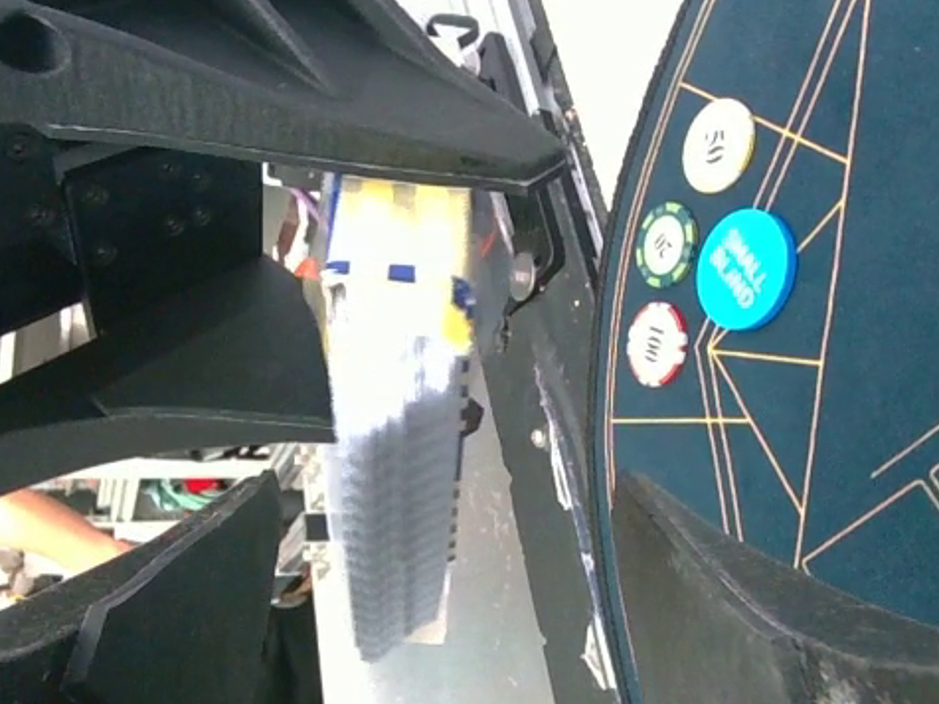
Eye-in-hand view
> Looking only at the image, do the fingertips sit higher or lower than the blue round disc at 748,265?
The fingertips are lower in the image.
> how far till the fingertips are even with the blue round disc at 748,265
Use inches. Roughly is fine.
Roughly 6 inches.
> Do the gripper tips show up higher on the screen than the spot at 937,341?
No.
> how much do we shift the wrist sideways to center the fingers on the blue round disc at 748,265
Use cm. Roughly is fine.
12 centimetres to the right, roughly.
